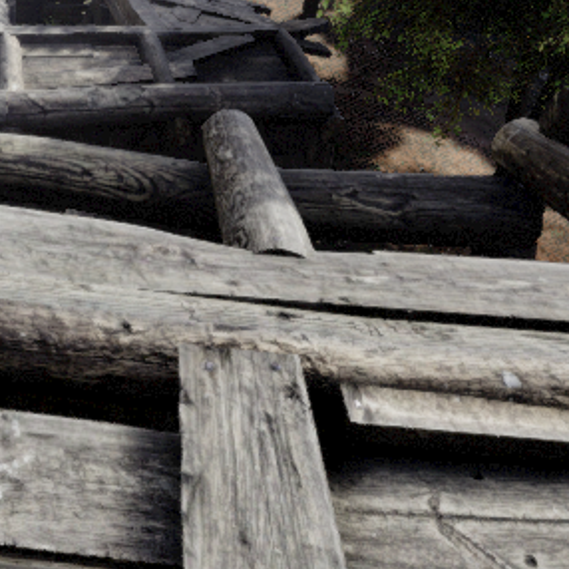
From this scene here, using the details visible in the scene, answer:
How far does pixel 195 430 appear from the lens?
6.01ft

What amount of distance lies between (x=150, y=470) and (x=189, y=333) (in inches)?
17.2

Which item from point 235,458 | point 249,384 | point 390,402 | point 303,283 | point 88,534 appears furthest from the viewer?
point 303,283

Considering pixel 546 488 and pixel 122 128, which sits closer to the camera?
pixel 546 488

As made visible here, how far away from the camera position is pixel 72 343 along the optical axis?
6.49ft

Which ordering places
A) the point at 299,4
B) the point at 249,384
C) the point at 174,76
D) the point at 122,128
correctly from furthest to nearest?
1. the point at 299,4
2. the point at 174,76
3. the point at 122,128
4. the point at 249,384

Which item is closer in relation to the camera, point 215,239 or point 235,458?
point 235,458

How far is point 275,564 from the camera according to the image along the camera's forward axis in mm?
1622

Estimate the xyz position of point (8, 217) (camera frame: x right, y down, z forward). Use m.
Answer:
(-1.08, -0.26, 2.33)

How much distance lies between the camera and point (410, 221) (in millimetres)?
4901

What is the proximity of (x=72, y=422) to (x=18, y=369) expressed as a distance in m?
0.26

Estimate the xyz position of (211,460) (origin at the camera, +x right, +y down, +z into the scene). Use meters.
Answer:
(-0.21, 0.46, 1.78)

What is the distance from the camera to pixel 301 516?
172 cm

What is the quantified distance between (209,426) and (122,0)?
1131cm

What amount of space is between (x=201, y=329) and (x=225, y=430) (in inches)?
14.4

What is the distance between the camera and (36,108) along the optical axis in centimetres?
729

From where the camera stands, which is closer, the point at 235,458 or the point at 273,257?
the point at 235,458

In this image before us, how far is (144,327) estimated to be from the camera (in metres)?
2.05

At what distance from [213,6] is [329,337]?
10.8 meters

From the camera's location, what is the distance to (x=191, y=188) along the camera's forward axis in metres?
4.57

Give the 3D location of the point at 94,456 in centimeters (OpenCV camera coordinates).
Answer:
(-55, 49, 184)

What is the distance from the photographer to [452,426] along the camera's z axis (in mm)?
2109

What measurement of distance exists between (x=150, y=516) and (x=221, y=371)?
0.46 metres
